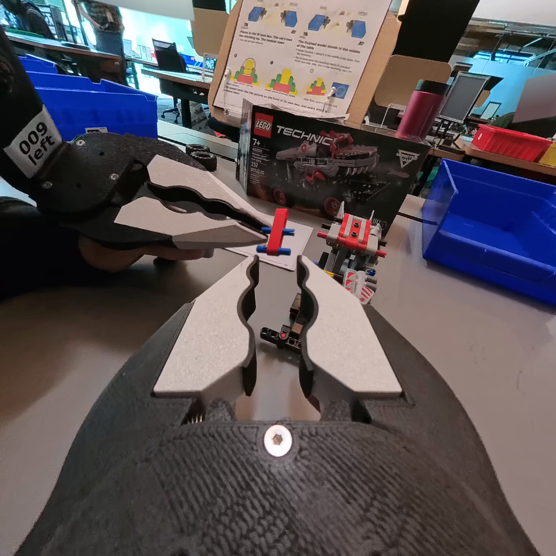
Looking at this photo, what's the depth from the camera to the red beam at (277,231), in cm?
16.3 centimeters
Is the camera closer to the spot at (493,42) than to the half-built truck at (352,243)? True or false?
false
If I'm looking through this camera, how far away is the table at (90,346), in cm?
17.9 centimeters
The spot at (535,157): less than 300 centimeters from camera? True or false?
true
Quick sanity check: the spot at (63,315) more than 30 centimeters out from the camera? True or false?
false
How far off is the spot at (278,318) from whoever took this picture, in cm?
22.9 centimeters
